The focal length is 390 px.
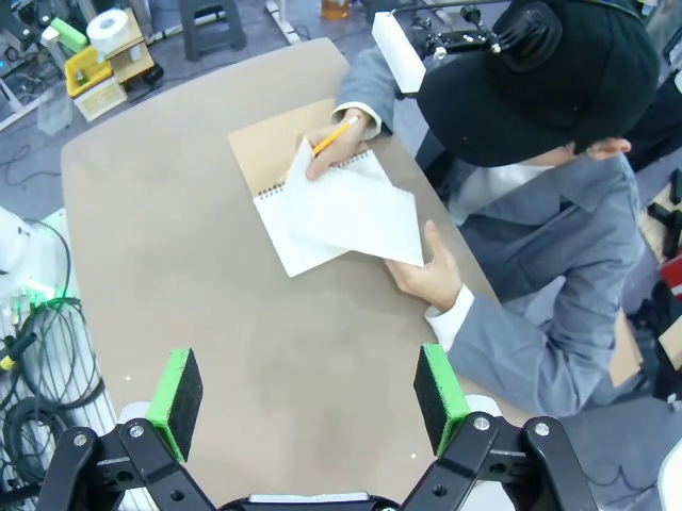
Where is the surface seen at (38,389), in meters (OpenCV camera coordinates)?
(-0.608, 0.252, 0.578)

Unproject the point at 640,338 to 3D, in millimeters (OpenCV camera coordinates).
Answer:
(1069, 265, 1073)

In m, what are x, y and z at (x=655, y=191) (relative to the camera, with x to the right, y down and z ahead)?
(1.891, -0.438, 1.753)

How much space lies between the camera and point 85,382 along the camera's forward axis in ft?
1.992

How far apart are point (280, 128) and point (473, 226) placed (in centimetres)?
38.1

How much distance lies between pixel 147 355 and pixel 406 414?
0.377m

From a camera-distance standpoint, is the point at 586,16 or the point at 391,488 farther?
the point at 391,488

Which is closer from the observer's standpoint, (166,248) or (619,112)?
(619,112)

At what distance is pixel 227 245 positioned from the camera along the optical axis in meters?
0.562

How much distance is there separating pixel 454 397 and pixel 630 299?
1.992 metres

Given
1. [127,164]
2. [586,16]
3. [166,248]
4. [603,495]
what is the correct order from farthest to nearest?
[603,495]
[127,164]
[166,248]
[586,16]

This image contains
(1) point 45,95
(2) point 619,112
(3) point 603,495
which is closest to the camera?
(2) point 619,112

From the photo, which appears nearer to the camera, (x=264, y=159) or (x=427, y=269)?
(x=427, y=269)

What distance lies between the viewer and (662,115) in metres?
1.111

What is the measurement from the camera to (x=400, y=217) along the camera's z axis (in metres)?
0.549

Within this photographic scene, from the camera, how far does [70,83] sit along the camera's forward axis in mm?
1483

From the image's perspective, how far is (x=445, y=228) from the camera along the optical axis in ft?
1.937

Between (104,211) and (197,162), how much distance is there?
0.183m

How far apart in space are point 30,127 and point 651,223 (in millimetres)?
3615

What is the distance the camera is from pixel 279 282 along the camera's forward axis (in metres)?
0.549

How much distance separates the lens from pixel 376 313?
21.33 inches

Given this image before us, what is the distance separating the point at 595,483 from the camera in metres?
1.254

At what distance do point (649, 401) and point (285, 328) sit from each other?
190.0 centimetres
